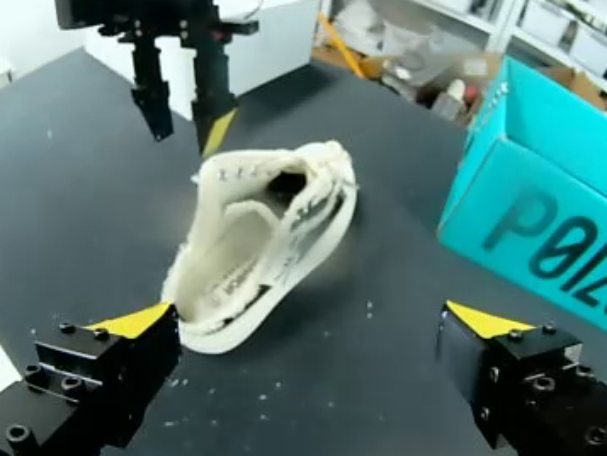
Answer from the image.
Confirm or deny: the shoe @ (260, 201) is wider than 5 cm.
Yes.
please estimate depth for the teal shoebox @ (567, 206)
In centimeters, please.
The depth is 28.7 cm.
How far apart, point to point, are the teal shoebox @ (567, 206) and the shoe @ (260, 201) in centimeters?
approx 30.1 cm
